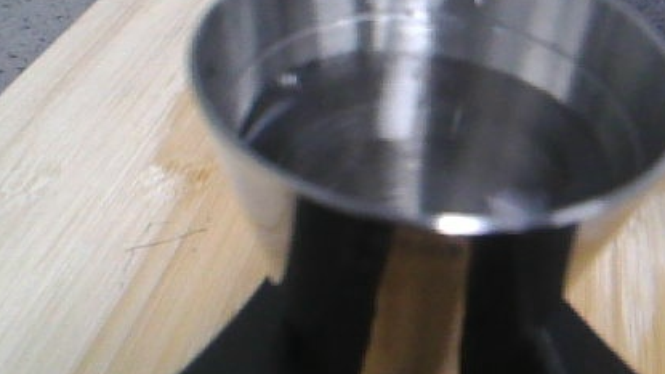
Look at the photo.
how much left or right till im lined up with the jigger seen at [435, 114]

Right 0.4 centimeters.

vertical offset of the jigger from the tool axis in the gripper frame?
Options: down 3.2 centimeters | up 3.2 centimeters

up 3.2 centimeters

